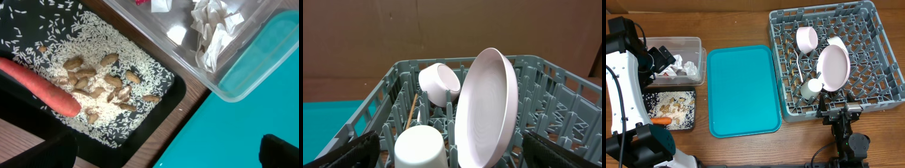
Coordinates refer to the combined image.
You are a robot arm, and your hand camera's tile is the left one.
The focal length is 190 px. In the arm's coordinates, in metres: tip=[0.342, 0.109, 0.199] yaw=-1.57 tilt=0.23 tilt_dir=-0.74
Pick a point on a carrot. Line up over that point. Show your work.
Carrot: pixel (35, 86)
Going straight down, the gripper lands at: (147, 56)
Gap right in the picture ~ -0.154 m
Gap up in the picture ~ -0.035 m
Picture right, in the arm's axes = (cos(yaw), sin(yaw)) = (cos(-1.57), sin(-1.57)) = (0.001, -1.000)
Picture up, in the arm's axes = (-sin(yaw), cos(yaw)) = (1.000, 0.001)
Move = gap right * picture right + gap up * picture up = -0.154 * (0.001, -1.000) + (-0.035) * (1.000, 0.001) = (-0.035, 0.154) m
Goal = tip + move = (0.342, 0.109) + (-0.035, 0.154) = (0.307, 0.263) m
Length of the move = sqrt((-0.035)**2 + 0.154**2) = 0.158 m
Lined up to begin with (within 0.02 m)? 0.158 >= 0.02, so no
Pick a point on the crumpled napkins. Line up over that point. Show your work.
Crumpled napkins: pixel (216, 19)
Going straight down, the gripper lands at: (147, 56)
Gap right in the picture ~ 0.081 m
Gap up in the picture ~ 0.056 m
Picture right, in the arm's axes = (cos(yaw), sin(yaw)) = (cos(-1.57), sin(-1.57)) = (0.001, -1.000)
Picture up, in the arm's axes = (-sin(yaw), cos(yaw)) = (1.000, 0.001)
Move = gap right * picture right + gap up * picture up = 0.081 * (0.001, -1.000) + 0.056 * (1.000, 0.001) = (0.056, -0.081) m
Goal = tip + move = (0.342, 0.109) + (0.056, -0.081) = (0.398, 0.028) m
Length of the move = sqrt(0.056**2 + (-0.081)**2) = 0.098 m
Lined up to begin with (within 0.02 m)? 0.098 >= 0.02, so no
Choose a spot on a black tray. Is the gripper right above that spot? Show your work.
Black tray: pixel (14, 13)
Going straight down, the gripper lands at: (147, 56)
Gap right in the picture ~ -0.171 m
Gap up in the picture ~ 0.060 m
Picture right, in the arm's axes = (cos(yaw), sin(yaw)) = (cos(-1.57), sin(-1.57)) = (0.001, -1.000)
Picture up, in the arm's axes = (-sin(yaw), cos(yaw)) = (1.000, 0.001)
Move = gap right * picture right + gap up * picture up = -0.171 * (0.001, -1.000) + 0.060 * (1.000, 0.001) = (0.060, 0.171) m
Goal = tip + move = (0.342, 0.109) + (0.060, 0.171) = (0.402, 0.280) m
Length of the move = sqrt(0.060**2 + 0.171**2) = 0.181 m
Lined up (within 0.02 m)? 0.181 >= 0.02, so no
